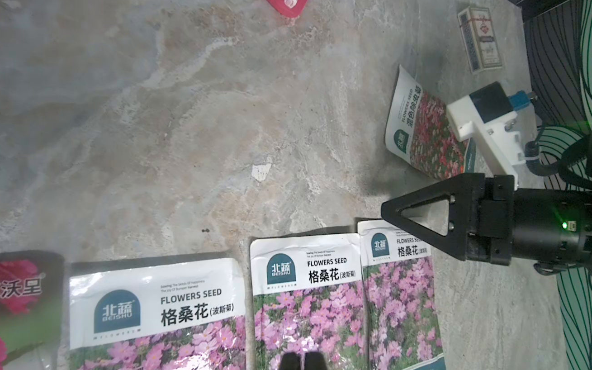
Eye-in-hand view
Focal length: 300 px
> Need depth of the small dark patterned card box at (x=480, y=37) from the camera.
The small dark patterned card box at (x=480, y=37) sits about 17.6 in away.
> Where along the depth axis is the red-pink flowered packet at (x=426, y=129), counting from the camera?
15.0 in, roughly.
> How much distance separates the camera from the point at (x=296, y=53)?
11.8 in or so.
> How far away does the point at (x=272, y=310) sit from the point where this was shot?
Somewhere near 9.9 in.
> Is the point at (x=420, y=351) at a shallower depth than the point at (x=462, y=210)? Answer yes or no.
no
> Depth of the point at (x=51, y=242) from the viewer?
The point at (x=51, y=242) sits about 7.5 in away.
> If I'm looking through this camera, how far away is the point at (x=359, y=100)?
13.1 in, roughly.
